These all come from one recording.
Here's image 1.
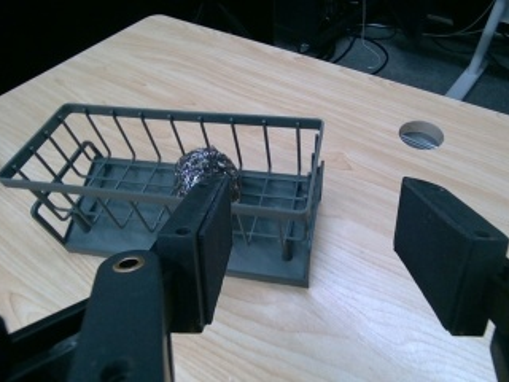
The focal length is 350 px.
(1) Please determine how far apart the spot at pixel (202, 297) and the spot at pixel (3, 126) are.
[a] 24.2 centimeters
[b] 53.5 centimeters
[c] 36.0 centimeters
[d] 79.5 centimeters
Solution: [b]
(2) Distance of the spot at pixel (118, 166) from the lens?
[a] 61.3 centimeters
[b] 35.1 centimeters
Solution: [b]
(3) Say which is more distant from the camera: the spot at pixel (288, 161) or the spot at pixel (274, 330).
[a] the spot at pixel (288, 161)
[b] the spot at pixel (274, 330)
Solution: [a]
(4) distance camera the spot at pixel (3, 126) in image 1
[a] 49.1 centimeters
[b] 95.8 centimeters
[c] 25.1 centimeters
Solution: [a]
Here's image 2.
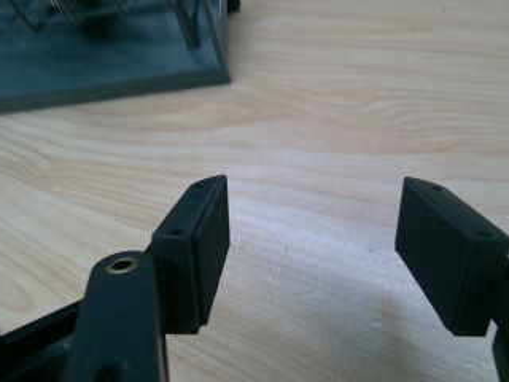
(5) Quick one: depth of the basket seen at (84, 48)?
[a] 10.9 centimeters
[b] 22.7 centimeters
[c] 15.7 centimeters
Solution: [b]
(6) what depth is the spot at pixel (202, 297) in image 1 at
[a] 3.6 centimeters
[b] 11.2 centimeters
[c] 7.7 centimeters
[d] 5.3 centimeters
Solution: [c]
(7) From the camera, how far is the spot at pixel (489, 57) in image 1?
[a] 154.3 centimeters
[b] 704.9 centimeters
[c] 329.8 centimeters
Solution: [a]
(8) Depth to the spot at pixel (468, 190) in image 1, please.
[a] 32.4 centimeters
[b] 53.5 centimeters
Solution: [a]
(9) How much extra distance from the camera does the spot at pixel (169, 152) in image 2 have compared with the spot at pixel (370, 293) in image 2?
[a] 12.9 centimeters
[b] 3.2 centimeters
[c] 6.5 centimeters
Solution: [c]
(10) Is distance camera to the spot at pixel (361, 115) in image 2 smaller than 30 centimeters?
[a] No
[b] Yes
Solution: [b]
